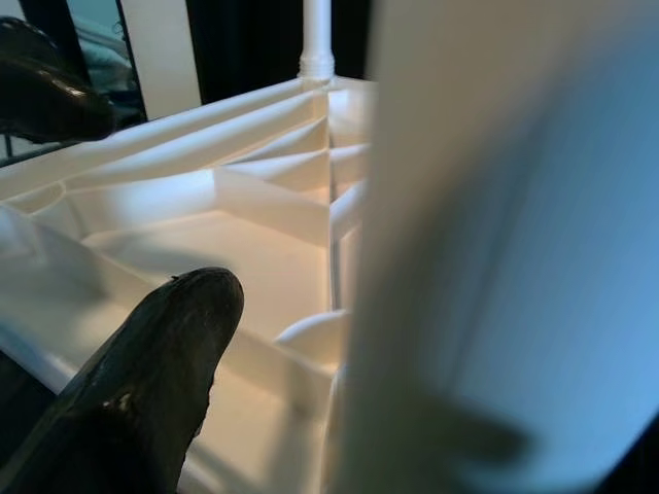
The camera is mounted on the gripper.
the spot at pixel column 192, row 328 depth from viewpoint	7.6 cm.
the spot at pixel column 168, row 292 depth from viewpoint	8.1 cm.
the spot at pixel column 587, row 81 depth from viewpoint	7.6 cm.
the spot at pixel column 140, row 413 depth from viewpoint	6.0 cm.
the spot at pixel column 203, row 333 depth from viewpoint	7.9 cm.
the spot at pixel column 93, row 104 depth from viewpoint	10.8 cm.
